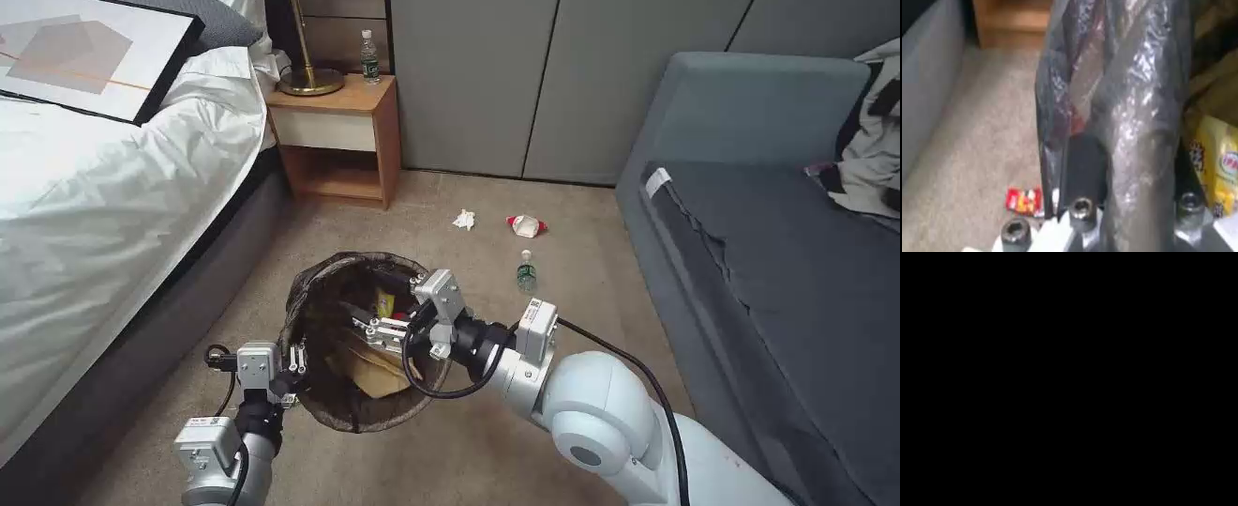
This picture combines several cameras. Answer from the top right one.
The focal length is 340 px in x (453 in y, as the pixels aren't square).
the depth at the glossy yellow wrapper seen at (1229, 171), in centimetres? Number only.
24.1
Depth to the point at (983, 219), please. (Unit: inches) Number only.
26.5
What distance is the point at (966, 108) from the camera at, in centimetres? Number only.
87.5
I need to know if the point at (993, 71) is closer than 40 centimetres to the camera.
no
